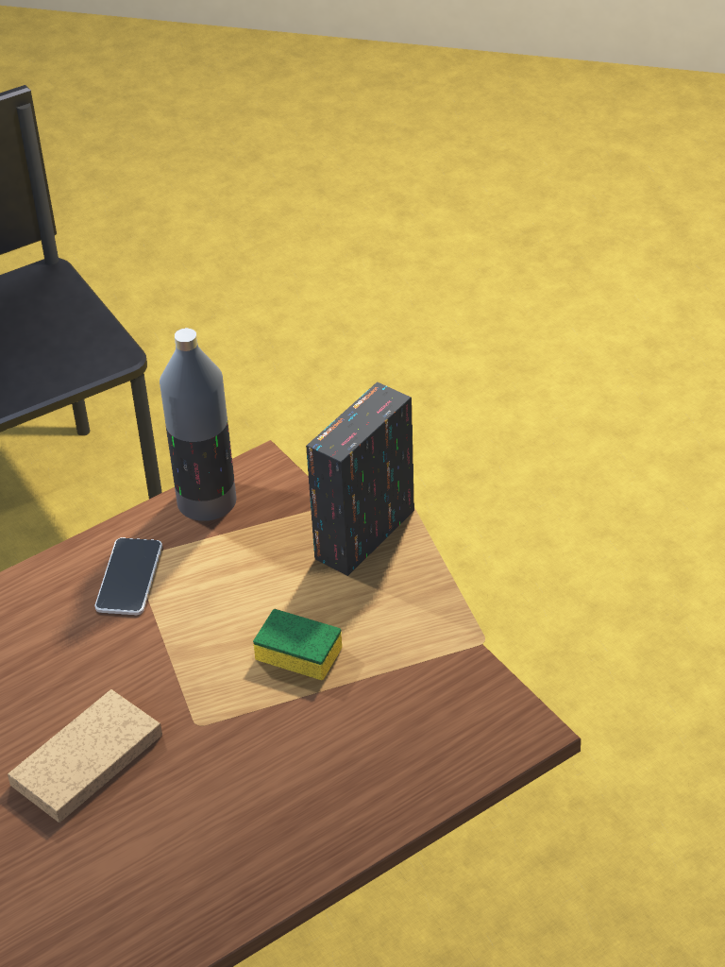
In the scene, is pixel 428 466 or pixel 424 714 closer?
pixel 424 714

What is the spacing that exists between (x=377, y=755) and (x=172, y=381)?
0.590 meters

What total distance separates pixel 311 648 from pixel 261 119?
9.020ft

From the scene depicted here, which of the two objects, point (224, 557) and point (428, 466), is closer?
point (224, 557)

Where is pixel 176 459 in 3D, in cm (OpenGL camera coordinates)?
(-26.6, 3.4, -265.2)

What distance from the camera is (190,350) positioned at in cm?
253.7

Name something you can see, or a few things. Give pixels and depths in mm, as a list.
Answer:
- phone (128,576): 2628 mm

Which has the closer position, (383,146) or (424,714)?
(424,714)

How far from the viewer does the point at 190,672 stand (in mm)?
2503

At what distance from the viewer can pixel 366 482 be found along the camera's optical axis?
100.65 inches

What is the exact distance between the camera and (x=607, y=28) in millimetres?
5026

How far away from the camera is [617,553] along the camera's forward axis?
3724 mm

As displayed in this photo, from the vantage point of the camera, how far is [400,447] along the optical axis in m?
2.599

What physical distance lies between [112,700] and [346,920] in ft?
2.851

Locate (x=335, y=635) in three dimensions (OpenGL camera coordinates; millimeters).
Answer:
(-36, -203, -2492)

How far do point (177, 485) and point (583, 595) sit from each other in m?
1.202

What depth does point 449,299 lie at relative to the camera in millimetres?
4348

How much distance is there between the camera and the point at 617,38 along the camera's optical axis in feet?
16.527
